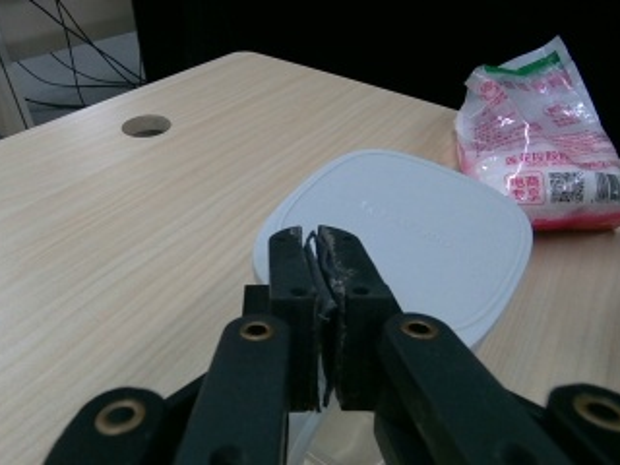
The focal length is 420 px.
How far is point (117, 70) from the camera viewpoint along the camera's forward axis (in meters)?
1.733

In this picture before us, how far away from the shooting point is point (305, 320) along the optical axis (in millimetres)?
81

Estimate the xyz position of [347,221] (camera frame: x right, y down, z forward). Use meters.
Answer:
(0.014, -0.004, 0.162)

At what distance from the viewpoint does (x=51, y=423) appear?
19.1 centimetres

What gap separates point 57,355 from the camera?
0.217 meters

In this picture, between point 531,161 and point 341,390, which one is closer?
point 341,390

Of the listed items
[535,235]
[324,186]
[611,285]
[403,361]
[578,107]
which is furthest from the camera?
[578,107]

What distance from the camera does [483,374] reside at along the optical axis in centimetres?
6.3

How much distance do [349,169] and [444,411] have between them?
0.430 ft

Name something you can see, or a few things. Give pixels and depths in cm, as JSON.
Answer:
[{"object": "lid", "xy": [409, 233], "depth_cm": 15.9}, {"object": "bag", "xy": [547, 146], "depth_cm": 31.1}]

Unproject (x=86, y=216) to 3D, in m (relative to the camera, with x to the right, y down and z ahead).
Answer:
(-0.169, -0.012, 0.304)

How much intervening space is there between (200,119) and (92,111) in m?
0.119

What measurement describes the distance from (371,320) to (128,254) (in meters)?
0.239

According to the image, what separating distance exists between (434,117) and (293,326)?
44.4 cm

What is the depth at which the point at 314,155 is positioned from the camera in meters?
0.395

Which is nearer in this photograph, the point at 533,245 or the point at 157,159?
the point at 533,245

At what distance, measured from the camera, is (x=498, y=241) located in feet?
0.509

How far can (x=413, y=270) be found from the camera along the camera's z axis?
141mm
